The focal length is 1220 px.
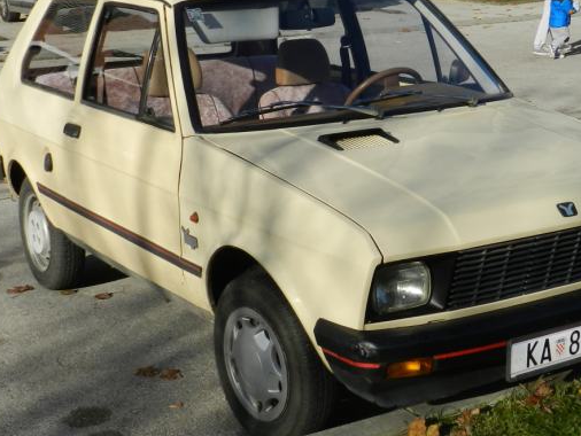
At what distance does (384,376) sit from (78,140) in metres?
2.29

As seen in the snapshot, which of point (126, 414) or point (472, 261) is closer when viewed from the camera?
point (472, 261)

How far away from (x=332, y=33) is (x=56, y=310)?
2.07 m

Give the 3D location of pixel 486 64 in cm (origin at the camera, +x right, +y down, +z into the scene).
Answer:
(91, -71, 562)

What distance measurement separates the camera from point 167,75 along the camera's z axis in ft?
16.6

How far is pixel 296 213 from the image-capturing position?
420 cm

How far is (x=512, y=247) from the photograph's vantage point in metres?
4.15

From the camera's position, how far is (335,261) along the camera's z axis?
13.1ft

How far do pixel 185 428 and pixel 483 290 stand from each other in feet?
4.67

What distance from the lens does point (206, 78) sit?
5049 mm

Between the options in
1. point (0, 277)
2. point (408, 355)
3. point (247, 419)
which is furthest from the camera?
point (0, 277)

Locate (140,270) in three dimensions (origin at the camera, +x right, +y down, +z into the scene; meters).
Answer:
(-0.65, 0.23, 5.38)

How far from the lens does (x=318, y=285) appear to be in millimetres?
4074

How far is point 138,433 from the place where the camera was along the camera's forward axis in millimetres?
4882

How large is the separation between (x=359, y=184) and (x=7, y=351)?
7.46ft

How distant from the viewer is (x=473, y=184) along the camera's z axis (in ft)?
14.2

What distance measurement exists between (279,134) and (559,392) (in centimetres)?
151

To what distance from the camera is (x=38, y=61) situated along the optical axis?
6.31 metres

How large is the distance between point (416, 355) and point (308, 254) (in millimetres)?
497

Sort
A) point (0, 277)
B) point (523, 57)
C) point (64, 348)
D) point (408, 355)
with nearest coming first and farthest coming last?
point (408, 355) → point (64, 348) → point (0, 277) → point (523, 57)

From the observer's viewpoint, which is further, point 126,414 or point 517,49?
point 517,49

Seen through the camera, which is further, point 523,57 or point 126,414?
point 523,57

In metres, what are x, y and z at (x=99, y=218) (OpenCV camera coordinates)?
(-0.86, 0.00, 5.60)
